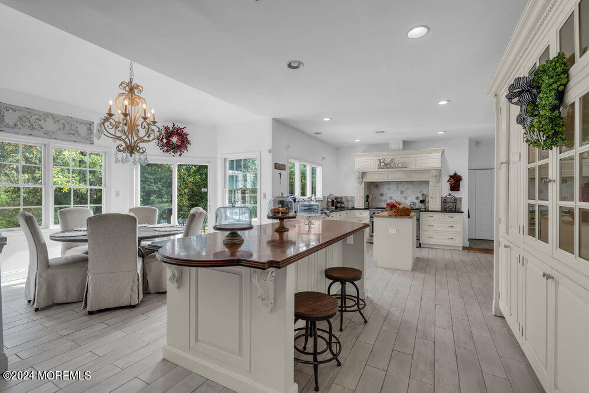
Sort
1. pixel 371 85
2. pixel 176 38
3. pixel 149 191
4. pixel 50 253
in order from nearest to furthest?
pixel 176 38 → pixel 371 85 → pixel 50 253 → pixel 149 191

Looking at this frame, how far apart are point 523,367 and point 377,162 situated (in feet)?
18.5

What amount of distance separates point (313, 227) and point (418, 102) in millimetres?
2813

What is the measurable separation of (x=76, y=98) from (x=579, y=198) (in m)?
5.68

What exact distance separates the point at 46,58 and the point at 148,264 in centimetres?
260

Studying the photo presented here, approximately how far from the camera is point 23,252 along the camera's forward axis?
13.1 feet

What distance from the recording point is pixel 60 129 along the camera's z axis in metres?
4.33

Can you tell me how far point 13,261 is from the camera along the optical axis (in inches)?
152

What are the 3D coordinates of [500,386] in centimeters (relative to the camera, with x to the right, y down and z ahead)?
(134, 123, 178)

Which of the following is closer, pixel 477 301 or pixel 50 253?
pixel 477 301

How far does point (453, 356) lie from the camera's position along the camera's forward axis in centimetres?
212

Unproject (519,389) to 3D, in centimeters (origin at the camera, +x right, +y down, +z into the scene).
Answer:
(144, 123, 176)

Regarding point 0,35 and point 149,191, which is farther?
point 149,191

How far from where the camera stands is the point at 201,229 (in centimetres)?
373

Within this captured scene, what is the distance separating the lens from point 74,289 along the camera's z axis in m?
3.10

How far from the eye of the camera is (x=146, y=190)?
5.50 meters

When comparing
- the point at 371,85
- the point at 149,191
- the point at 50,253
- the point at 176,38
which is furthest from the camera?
the point at 149,191

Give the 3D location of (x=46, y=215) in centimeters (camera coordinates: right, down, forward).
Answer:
(-387, 30, 429)

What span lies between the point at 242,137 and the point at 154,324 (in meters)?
3.75

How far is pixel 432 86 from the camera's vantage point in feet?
11.7

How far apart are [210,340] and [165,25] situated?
244cm

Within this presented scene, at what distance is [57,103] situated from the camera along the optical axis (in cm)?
429
